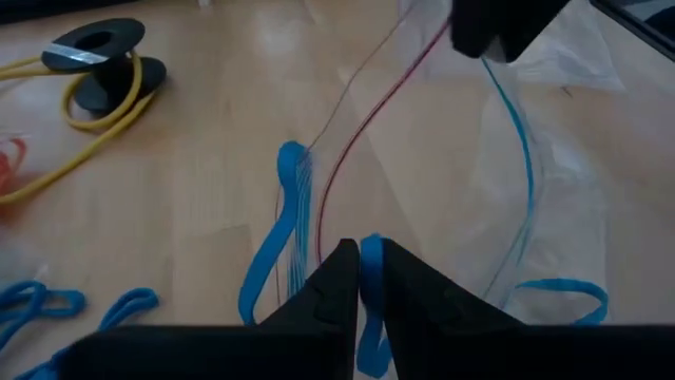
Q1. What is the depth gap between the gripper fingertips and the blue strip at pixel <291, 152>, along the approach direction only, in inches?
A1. About 4.7 in along the axis.

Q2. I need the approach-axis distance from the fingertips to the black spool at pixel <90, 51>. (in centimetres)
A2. Around 14.5 cm to go.

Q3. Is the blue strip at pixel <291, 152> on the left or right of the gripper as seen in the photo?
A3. Left, judging by the image.

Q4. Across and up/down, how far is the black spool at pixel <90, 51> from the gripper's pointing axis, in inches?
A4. Go 6.9 in left and 2.6 in up.

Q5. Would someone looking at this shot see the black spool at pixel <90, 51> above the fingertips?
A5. Yes.

